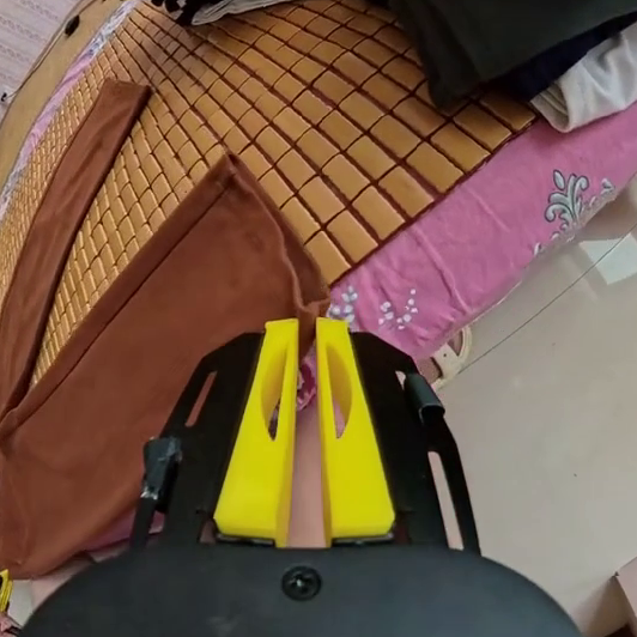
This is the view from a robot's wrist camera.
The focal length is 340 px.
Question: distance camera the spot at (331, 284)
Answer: around 9.0 in

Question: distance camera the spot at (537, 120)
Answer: around 6.9 in

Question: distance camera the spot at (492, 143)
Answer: around 7.3 in

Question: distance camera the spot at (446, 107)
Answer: around 7.7 in

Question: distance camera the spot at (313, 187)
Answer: around 9.5 in

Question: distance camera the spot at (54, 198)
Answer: around 17.8 in

